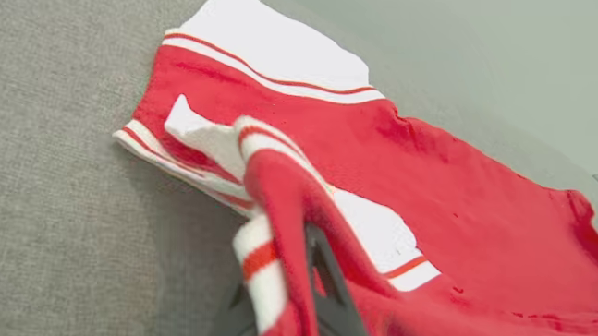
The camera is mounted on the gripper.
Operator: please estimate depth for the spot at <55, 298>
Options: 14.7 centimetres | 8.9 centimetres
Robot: 14.7 centimetres
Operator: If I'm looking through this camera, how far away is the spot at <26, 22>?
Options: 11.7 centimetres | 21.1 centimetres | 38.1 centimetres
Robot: 21.1 centimetres
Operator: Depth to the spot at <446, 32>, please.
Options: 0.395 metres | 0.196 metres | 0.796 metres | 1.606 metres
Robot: 0.796 metres
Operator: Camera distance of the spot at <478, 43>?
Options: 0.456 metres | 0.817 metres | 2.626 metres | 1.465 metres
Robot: 0.817 metres
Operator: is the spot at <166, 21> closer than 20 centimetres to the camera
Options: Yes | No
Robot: No
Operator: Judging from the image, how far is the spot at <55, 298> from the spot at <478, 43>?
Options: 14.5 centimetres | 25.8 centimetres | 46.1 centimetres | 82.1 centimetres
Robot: 82.1 centimetres
